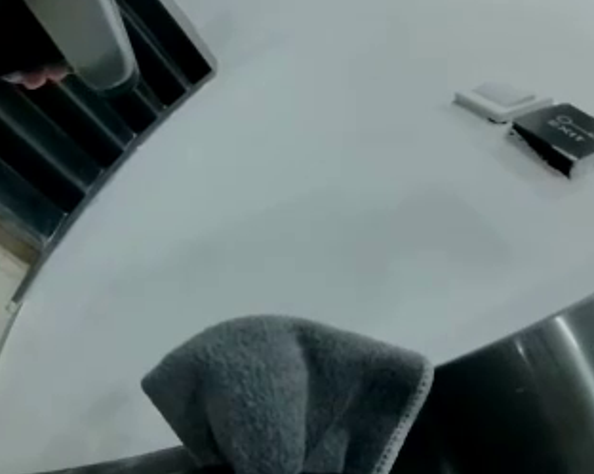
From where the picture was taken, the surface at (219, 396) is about 9 cm away.
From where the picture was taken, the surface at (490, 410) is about 10 cm away.
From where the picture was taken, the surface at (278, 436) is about 8 cm away.
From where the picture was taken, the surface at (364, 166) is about 32 cm away.
